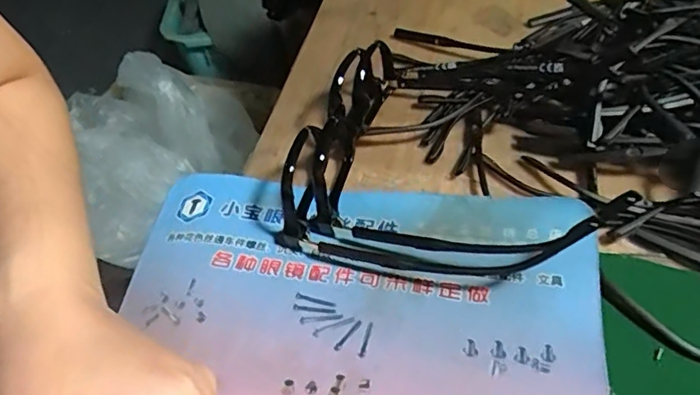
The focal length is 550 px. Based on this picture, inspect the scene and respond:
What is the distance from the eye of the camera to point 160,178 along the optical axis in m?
0.874

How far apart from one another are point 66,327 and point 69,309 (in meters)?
0.012

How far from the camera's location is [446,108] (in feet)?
1.176

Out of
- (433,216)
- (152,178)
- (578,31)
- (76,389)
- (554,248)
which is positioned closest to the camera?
(76,389)

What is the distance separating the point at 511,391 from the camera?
237 mm

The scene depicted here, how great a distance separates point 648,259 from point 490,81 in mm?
144

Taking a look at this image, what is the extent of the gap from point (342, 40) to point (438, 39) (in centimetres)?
7.7

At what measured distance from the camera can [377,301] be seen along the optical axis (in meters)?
0.267

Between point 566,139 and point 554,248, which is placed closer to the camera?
point 554,248

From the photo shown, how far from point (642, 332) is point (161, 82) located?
81.4cm

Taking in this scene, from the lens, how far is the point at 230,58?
1219 mm

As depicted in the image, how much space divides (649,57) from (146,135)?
2.509ft

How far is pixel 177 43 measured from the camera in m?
1.161

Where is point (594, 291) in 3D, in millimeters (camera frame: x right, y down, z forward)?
(118, 45, 263)

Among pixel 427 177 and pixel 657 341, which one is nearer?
pixel 657 341

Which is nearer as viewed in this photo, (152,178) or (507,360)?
(507,360)

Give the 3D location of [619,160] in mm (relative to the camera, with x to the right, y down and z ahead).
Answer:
(153, -21, 310)

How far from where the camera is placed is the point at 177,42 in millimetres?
1162

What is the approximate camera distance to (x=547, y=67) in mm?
340

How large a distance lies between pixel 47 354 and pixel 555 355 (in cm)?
20.5

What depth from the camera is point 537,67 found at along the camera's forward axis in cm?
34.5

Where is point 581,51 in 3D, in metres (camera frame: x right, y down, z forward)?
(0.142, -0.090, 0.337)

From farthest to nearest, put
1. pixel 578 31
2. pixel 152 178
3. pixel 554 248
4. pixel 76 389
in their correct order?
pixel 152 178 > pixel 578 31 > pixel 554 248 > pixel 76 389
